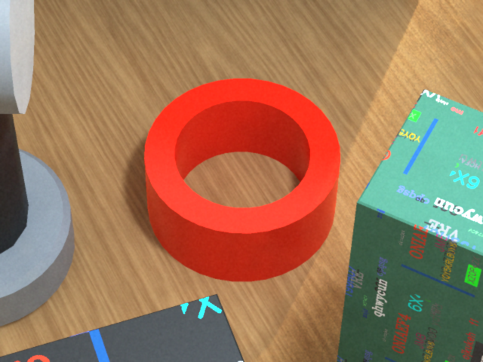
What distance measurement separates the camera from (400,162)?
0.62 meters

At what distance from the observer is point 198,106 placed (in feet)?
2.79

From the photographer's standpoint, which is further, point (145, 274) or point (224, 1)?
point (224, 1)

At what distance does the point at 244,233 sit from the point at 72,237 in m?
0.10

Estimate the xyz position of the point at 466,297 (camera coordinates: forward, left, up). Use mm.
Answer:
(624, -94, -49)

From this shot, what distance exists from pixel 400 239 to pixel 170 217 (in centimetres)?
22.6

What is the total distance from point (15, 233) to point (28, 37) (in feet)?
0.44

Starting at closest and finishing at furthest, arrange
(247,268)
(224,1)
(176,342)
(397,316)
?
(176,342)
(397,316)
(247,268)
(224,1)

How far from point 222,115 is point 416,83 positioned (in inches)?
5.44

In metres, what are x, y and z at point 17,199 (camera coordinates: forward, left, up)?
(0.790, 0.119, -0.010)

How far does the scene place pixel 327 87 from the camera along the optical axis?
92.4cm

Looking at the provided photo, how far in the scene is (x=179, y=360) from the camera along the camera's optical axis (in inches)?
24.15

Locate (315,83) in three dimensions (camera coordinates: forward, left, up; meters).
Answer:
(0.925, -0.046, 0.061)

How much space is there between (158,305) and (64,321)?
5.2 cm

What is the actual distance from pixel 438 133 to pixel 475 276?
0.212ft

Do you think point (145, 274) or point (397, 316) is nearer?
point (397, 316)

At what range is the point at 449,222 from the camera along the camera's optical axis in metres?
0.60

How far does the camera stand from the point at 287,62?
93.5 cm

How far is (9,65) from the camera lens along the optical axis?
2.167 feet

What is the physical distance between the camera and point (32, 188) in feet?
2.73

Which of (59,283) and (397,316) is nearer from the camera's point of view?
(397,316)

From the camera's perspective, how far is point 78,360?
2.011 feet

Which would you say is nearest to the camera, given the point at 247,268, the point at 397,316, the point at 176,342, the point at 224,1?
the point at 176,342
